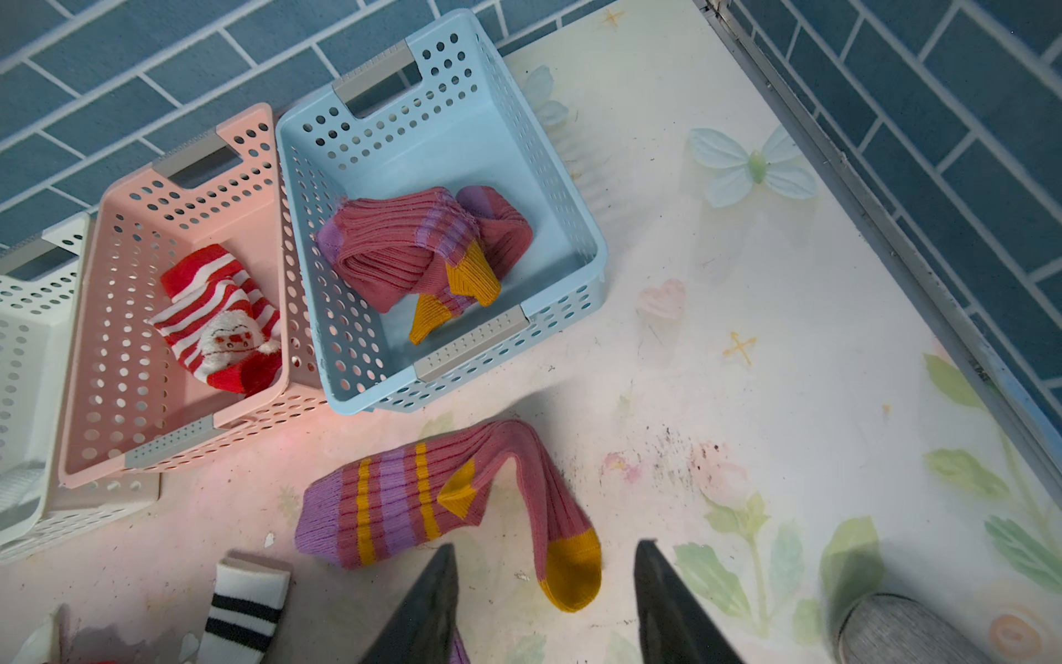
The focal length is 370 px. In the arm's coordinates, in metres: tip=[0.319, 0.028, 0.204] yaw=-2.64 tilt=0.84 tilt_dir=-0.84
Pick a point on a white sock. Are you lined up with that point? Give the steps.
White sock: at (249, 586)
Going straight down, the gripper lands at: (601, 512)
Offset right in the image ≈ -0.297 m
Offset up in the image ≈ -0.059 m
Image right, in the arm's axes = (cos(yaw), sin(yaw)) = (cos(-2.64), sin(-2.64)) = (-0.877, -0.481)
Image up, in the arm's axes = (-sin(yaw), cos(yaw)) = (0.481, -0.877)
Move = offset right × image right + offset up × image up = -0.297 × (-0.877, -0.481) + (-0.059) × (0.481, -0.877) = (0.232, 0.195) m
Target = tip + move = (0.319, 0.028) + (0.232, 0.195) = (0.551, 0.223) m
Length of the move = √(0.232² + 0.195²) = 0.303 m
Lined up (within 0.02 m)? 0.303 ≥ 0.02, so no
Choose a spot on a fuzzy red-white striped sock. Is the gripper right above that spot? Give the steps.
Fuzzy red-white striped sock: at (215, 326)
Going straight down, the gripper lands at: (601, 512)
Offset right in the image ≈ -0.325 m
Offset up in the image ≈ 0.139 m
Image right, in the arm's axes = (cos(yaw), sin(yaw)) = (cos(-2.64), sin(-2.64)) = (-0.877, -0.481)
Image up, in the arm's axes = (-sin(yaw), cos(yaw)) = (0.481, -0.877)
Move = offset right × image right + offset up × image up = -0.325 × (-0.877, -0.481) + 0.139 × (0.481, -0.877) = (0.352, 0.034) m
Target = tip + move = (0.319, 0.028) + (0.352, 0.034) = (0.671, 0.062) m
Length of the move = √(0.352² + 0.034²) = 0.354 m
Lined up (within 0.02 m)? 0.354 ≥ 0.02, so no
